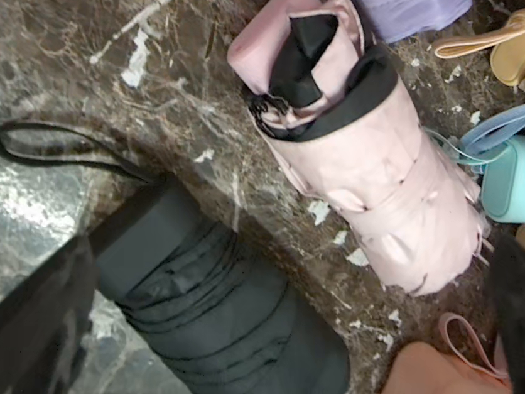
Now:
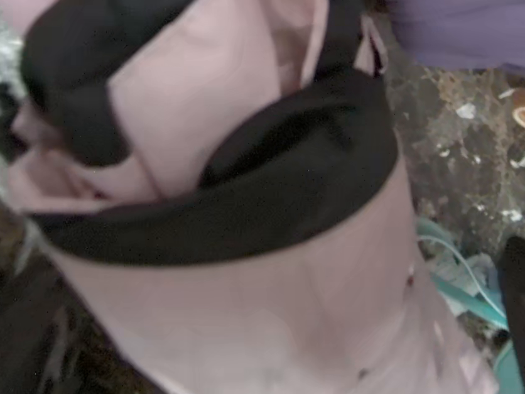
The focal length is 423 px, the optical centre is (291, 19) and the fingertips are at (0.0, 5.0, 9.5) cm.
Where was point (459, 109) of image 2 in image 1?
[411, 62]
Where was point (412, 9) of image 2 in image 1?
[376, 22]
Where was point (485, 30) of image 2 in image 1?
[406, 20]
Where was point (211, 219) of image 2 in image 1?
[353, 103]
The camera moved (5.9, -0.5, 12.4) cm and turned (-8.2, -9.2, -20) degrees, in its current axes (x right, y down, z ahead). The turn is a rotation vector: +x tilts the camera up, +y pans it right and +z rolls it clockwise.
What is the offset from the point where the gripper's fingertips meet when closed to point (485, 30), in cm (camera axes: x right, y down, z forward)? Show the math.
Same point in image 1: (406, 20)
Lens distortion: small, but non-square pixels can throw off triangulation
Estimated depth ≈ 8.4 cm
Right of the camera = (x − centre x) × depth ÷ focal length = (485 − 291) × 8.4 ÷ 423 = 3.9 cm
Down from the camera = (y − centre y) × depth ÷ focal length = (30 − 19) × 8.4 ÷ 423 = 0.2 cm
From the fingertips = (right, down, depth) − fingertips = (3.9, 0.2, 8.4) − (0.0, 5.0, 9.5) = (3.9, -4.8, -1.1) cm
Is that point where the fingertips would close? no
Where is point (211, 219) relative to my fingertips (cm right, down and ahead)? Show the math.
Same point in image 1: (353, 103)
Lens distortion: small
Without the rotation = (353, 103) rotated by (8.2, 9.2, 20) degrees = (398, 72)
Shift in x = 398 − 211 = 187 px
Pixels from centre = 398 − 291 = 107 px
Depth = (focal length × move right − pixels from centre × move ahead) ÷ shift = (423 × 5.9 − 107 × 12.4) ÷ 187 = (2495.7 − 1326.8) ÷ 187 = 1168.9 ÷ 187 = 6.3 cm
Right of the camera ≈ -1.2 cm
Down from the camera ≈ 2.8 cm
From the fingertips = (right, down, depth) − fingertips = (-1.2, 2.8, 6.3) − (0.0, 5.0, 9.5) = (-1.2, -2.2, -3.2) cm
Is that point where the fingertips would close? no
